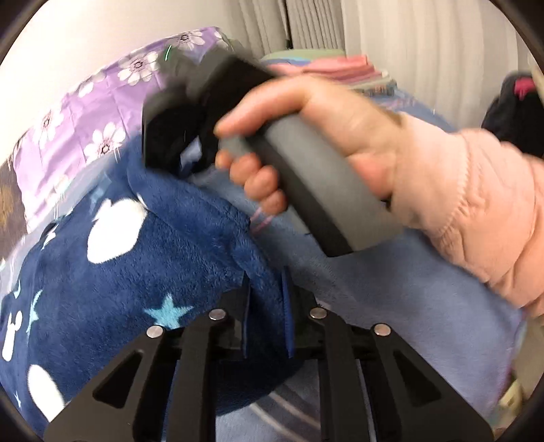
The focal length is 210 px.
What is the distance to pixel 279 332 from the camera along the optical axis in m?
0.101

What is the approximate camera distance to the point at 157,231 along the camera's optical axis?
0.132m

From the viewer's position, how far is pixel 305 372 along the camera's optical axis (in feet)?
0.355

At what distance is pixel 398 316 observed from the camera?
114 mm

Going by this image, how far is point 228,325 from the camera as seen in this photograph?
7.5cm

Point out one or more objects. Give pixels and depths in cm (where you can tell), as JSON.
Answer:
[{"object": "blue blanket", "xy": [391, 306], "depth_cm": 12.0}, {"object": "purple flowered cover", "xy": [102, 112]}, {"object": "navy fleece garment", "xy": [129, 279], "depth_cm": 10.8}]

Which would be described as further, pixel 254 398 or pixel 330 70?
pixel 330 70

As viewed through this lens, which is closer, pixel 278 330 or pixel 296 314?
pixel 296 314

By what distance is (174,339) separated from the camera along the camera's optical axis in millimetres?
66

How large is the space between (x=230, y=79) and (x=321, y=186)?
0.234 ft

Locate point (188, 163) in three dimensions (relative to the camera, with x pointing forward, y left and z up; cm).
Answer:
(19.7, 8.3, 6.0)

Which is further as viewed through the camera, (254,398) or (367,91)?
(367,91)

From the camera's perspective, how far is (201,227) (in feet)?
0.426

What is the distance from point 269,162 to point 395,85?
20.26 inches

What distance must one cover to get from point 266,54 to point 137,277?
1.399 m

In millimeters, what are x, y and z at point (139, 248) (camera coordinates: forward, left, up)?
(122, 89, -18)

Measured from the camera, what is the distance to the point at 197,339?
61 mm
